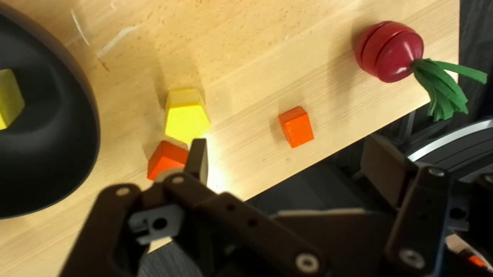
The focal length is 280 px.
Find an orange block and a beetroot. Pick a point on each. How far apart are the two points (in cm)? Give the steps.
Orange block: pixel (296, 127), depth ≈ 31.1 cm
Beetroot: pixel (389, 52), depth ≈ 25.4 cm
Gap across the image ≈ 9.8 cm
Depth gap = 31.1 - 25.4 = 5.7 cm
Total distance = sqrt(gap across the image^2 + depth gap^2) = sqrt(9.8^2 + 5.7^2) = 11.3 cm
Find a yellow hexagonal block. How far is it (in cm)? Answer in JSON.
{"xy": [186, 117], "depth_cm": 25.8}
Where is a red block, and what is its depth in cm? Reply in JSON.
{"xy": [167, 159], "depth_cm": 28.9}
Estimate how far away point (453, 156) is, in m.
1.013
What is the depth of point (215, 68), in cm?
27.8
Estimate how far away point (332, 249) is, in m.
0.079
